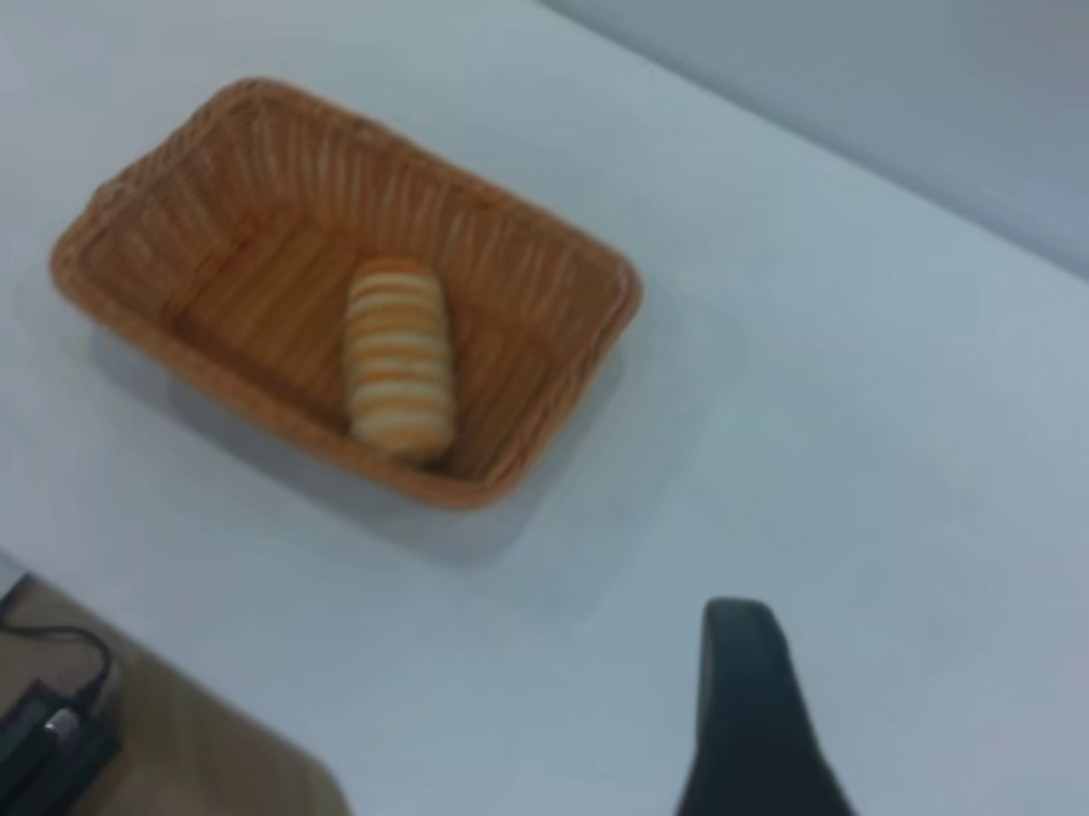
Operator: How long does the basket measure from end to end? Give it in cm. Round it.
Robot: About 30 centimetres
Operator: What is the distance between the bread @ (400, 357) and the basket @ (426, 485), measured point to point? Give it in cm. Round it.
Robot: About 10 centimetres
